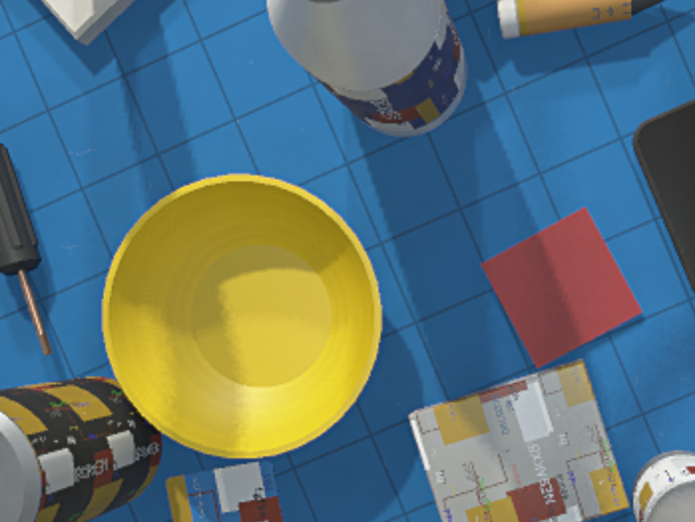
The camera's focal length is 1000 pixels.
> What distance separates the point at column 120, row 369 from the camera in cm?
47.6 cm.
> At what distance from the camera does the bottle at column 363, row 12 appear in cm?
34.4 cm.
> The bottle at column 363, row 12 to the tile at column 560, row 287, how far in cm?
18.0 cm.
